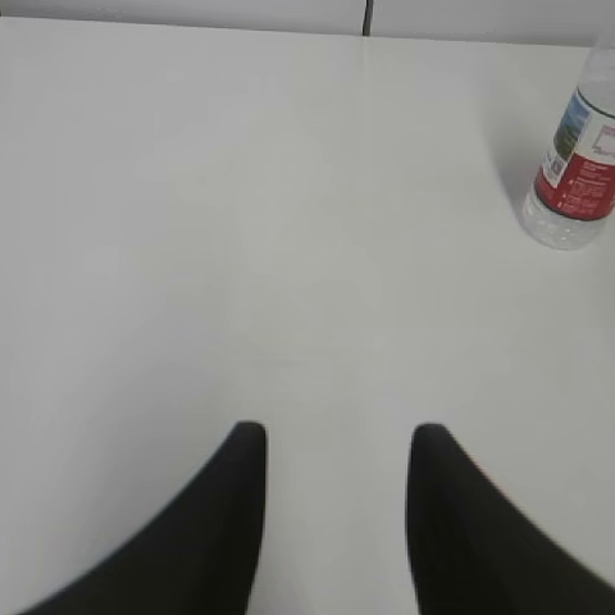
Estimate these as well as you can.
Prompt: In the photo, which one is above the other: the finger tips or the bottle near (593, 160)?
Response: the bottle near (593, 160)

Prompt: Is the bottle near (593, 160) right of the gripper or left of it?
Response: right

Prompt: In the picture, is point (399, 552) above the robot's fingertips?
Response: no

